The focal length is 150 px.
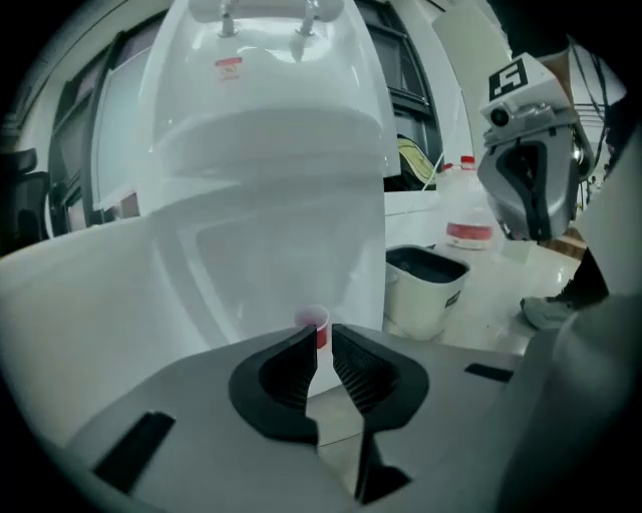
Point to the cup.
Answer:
(322, 340)

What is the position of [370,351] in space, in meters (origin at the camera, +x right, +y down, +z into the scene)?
(0.024, 0.050, 0.067)

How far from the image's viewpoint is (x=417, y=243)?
26.15 inches

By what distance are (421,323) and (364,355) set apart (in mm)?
384

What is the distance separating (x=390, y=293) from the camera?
0.403m

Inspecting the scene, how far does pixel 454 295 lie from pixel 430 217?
1.695 feet

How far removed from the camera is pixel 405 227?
63.5 cm

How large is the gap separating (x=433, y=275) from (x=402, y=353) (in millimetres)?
453

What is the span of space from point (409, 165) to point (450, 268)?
1.725ft

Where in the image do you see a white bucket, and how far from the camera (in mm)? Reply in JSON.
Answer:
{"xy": [426, 285], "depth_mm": 287}

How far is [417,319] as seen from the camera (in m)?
0.346

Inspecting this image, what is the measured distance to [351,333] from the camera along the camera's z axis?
0.293ft

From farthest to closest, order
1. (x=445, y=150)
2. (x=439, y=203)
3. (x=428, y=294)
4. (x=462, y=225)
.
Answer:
(x=445, y=150)
(x=439, y=203)
(x=462, y=225)
(x=428, y=294)

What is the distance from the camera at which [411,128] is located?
3.061ft

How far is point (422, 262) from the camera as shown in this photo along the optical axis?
0.442 meters

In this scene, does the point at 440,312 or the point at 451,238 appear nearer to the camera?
the point at 440,312

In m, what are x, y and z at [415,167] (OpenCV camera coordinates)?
(0.443, -0.411, 0.603)

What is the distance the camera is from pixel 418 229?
2.146ft

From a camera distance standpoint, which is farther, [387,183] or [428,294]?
[387,183]
